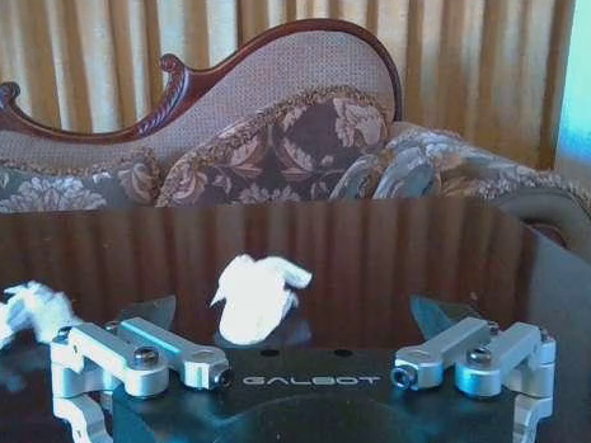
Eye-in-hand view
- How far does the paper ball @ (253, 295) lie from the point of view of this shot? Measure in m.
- 0.35 metres
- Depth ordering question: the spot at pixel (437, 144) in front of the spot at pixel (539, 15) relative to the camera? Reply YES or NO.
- YES
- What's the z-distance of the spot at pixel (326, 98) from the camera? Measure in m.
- 1.50 metres
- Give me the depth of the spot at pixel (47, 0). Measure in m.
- 1.99 metres
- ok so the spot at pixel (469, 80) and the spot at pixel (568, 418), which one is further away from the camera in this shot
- The spot at pixel (469, 80)
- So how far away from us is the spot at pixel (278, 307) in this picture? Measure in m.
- 0.35 metres
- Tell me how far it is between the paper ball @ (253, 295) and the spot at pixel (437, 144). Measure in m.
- 1.19 metres
